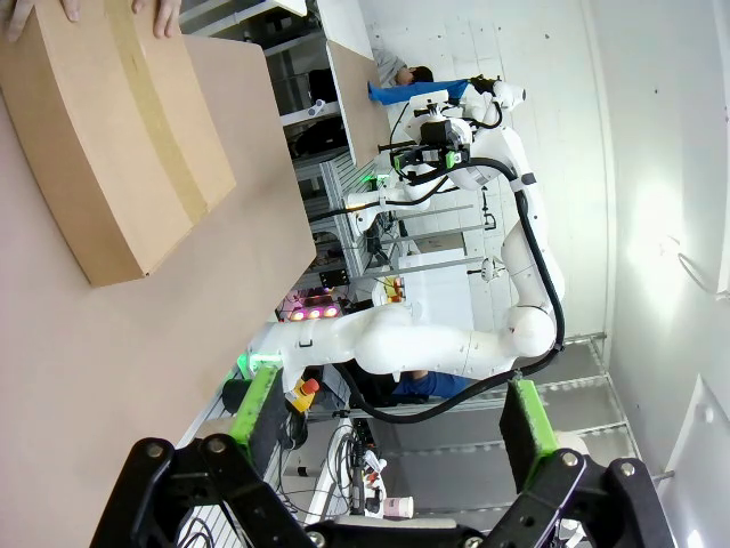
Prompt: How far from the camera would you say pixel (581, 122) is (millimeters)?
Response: 2780

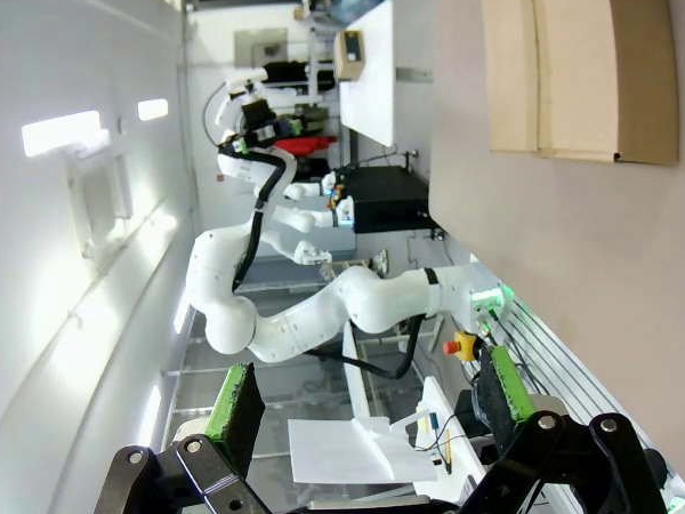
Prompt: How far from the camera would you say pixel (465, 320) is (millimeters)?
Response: 926

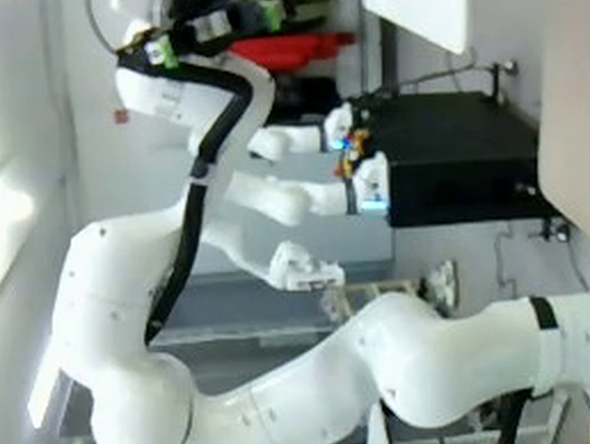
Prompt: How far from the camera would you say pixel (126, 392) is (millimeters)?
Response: 870

